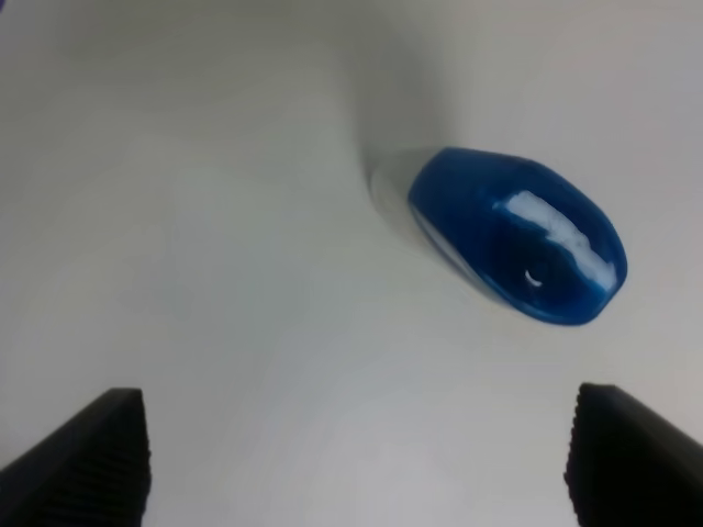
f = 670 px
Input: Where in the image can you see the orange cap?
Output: orange cap not visible
